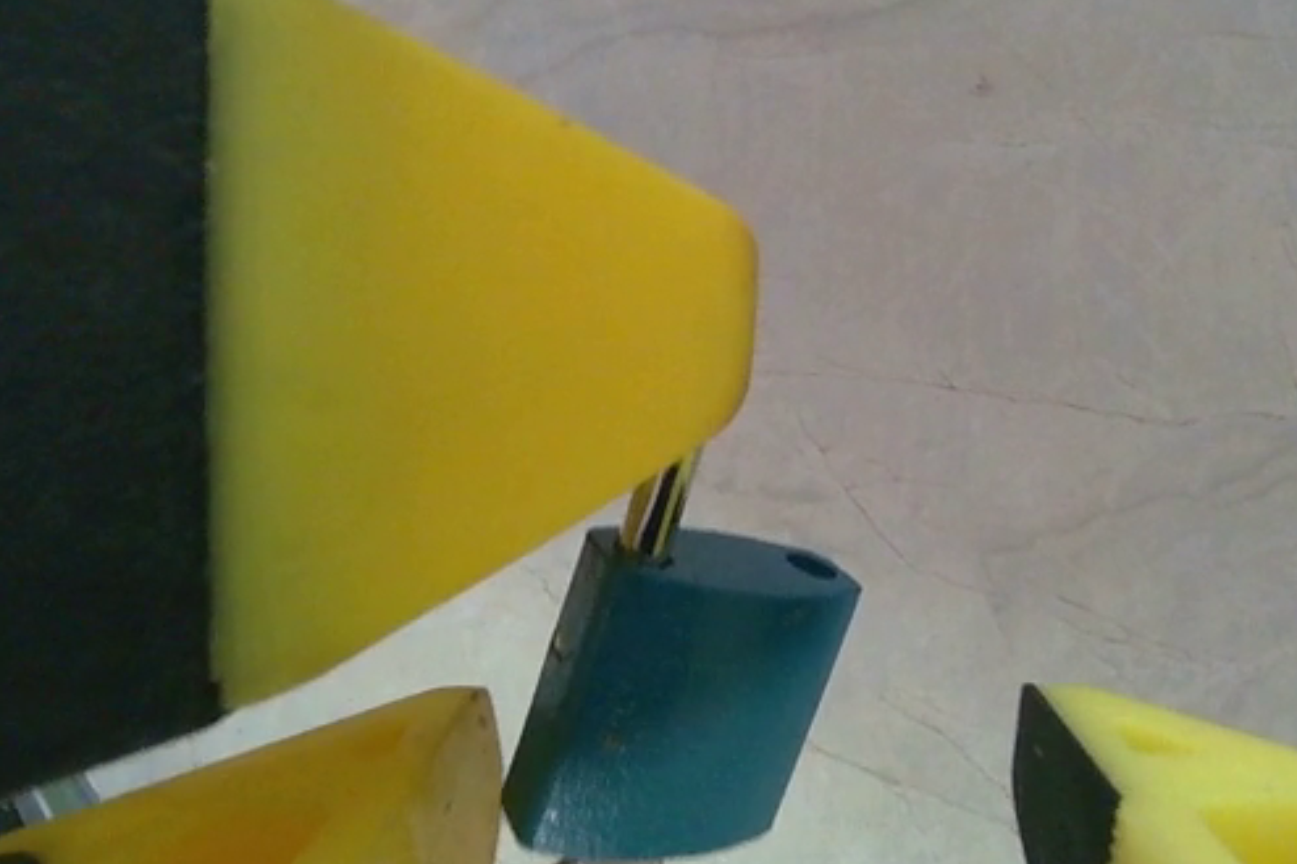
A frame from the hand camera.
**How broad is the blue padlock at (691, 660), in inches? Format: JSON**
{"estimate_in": 0.9}

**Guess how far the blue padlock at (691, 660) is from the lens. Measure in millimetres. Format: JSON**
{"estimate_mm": 78}

